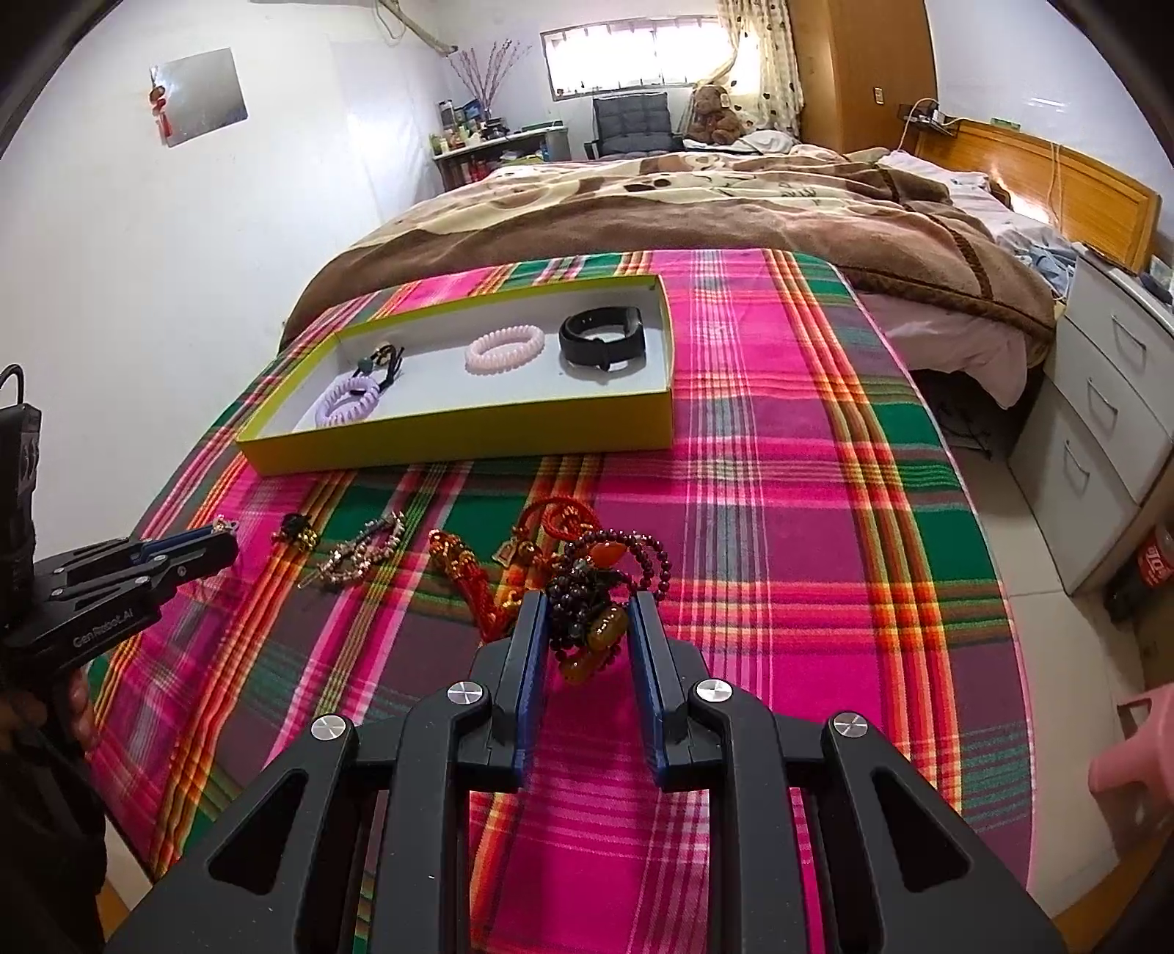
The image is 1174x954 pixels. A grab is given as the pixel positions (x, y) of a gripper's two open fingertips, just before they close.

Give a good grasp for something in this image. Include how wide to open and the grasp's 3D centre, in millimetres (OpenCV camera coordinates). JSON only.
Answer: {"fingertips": [[545, 349], [657, 334]], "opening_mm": 74, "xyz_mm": [11, -97, 280]}

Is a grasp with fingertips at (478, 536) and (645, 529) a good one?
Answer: Yes

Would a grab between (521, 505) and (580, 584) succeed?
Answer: Yes

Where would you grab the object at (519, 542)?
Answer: [[479, 532], [643, 549]]

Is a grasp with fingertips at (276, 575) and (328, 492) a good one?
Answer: Yes

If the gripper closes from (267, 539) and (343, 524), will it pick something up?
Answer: No

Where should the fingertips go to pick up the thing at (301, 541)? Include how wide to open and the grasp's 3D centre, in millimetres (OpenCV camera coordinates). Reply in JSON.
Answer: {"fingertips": [[285, 561], [311, 506]], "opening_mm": 38, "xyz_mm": [-155, 22, 209]}

